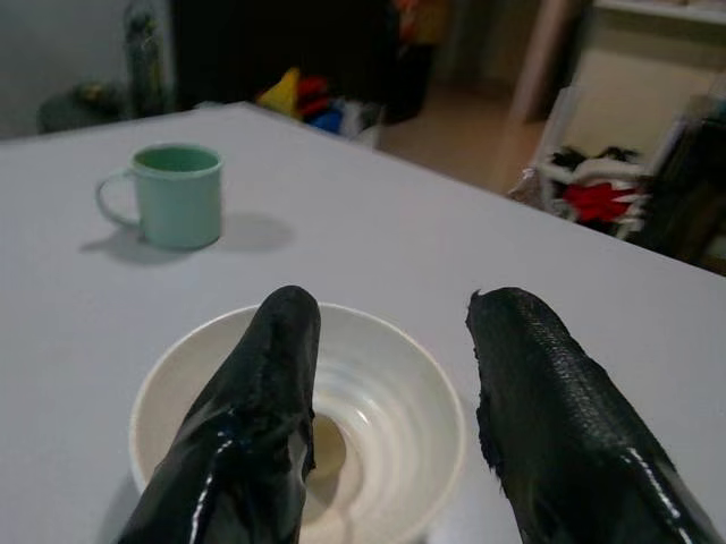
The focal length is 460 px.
Input: Point <120, 494> is how far from the camera, in inches? No need to be exact.
Output: 9 inches
Input: What's the depth to point <35, 494>, in inches? No need to be exact.
Output: 9 inches
Input: Which is further off, point <159, 261> or point <334, 418>?
Output: point <159, 261>
Input: Determine whether point <33, 455> or point <100, 246> is closer to the camera.
Output: point <33, 455>
Input: Is point <134, 330> less than 20 inches from the camera? True or false?
Output: true
Input: Judging from the image, how far is point <159, 261> from point <120, 494>, in inches? No need to be exact.
Output: 9 inches
